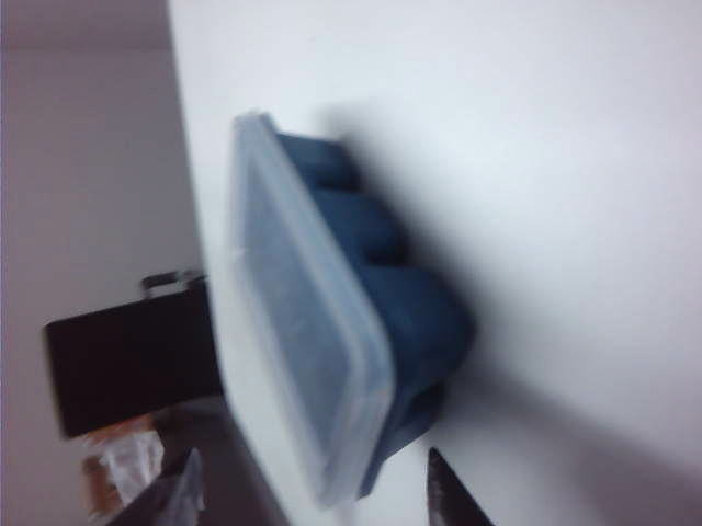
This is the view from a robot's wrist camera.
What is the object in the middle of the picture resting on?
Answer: a white surface
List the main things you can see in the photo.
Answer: blue tray with a clear lid, white surface, black box-like object, dark gripper tips
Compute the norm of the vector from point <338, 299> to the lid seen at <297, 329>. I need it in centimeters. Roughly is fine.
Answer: roughly 3 cm
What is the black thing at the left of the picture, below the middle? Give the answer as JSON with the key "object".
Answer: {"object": "black box-shaped object with a handle-like part"}
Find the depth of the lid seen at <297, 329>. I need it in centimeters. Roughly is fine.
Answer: roughly 16 cm
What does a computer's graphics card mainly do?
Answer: It produces the images that are shown on the screen.
